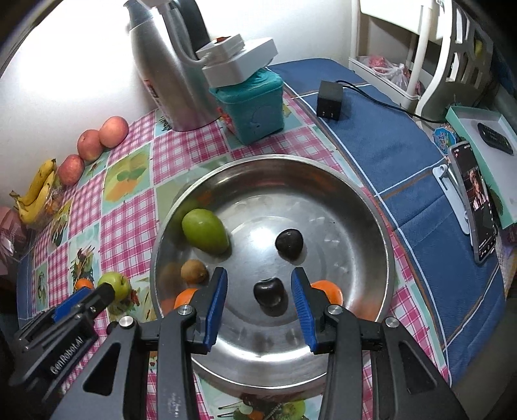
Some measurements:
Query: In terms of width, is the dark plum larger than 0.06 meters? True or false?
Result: False.
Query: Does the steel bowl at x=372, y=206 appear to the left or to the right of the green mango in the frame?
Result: Right.
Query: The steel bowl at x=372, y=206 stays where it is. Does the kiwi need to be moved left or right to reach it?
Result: Right.
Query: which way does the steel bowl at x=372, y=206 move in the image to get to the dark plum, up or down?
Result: Down.
